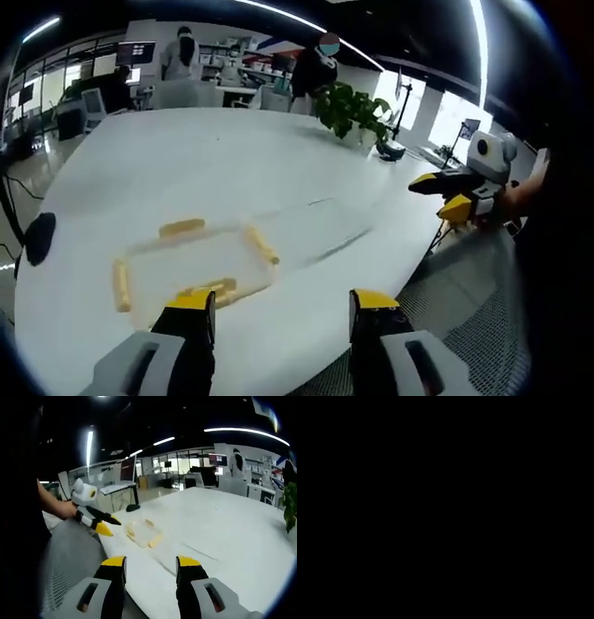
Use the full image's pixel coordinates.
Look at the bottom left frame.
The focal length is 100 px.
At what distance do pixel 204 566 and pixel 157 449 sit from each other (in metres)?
6.243

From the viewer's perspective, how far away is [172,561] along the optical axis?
0.250 m

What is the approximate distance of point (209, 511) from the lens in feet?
1.658

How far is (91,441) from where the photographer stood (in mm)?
2483

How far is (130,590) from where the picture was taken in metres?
0.175

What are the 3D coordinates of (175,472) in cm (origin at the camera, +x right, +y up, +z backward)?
(149.5, 220.0, -533.9)

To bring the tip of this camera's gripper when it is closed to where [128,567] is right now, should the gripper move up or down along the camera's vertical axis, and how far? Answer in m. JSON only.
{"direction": "down", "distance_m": 0.110}

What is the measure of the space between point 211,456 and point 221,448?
2.567 m

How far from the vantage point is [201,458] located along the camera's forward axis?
4.605 metres

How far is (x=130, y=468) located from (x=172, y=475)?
493.2 cm

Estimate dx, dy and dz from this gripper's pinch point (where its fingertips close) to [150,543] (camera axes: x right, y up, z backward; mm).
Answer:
(-10, -61, -204)

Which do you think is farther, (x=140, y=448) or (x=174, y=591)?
(x=140, y=448)

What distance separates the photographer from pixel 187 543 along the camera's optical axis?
1.007 ft

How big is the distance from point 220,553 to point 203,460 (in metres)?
6.029

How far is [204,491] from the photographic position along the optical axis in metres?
0.930

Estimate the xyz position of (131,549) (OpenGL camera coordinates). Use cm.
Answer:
(-6.6, -13.4, -31.8)

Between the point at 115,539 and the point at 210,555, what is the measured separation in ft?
1.168

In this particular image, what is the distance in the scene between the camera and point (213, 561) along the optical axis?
214mm

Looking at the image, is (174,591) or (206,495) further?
(206,495)

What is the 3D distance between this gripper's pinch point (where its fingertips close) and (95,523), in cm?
19.5

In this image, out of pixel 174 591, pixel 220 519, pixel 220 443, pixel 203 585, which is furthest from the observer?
pixel 220 443

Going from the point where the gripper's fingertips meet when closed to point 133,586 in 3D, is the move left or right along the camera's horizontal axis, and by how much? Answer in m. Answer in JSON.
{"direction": "left", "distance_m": 0.053}

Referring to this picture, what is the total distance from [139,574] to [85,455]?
577.6 centimetres

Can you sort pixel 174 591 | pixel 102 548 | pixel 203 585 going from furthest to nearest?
pixel 102 548
pixel 174 591
pixel 203 585

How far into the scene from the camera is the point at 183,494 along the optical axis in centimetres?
88.5

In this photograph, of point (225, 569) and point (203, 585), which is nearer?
point (203, 585)

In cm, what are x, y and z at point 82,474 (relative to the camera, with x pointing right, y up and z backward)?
(-399.3, 210.2, -450.9)
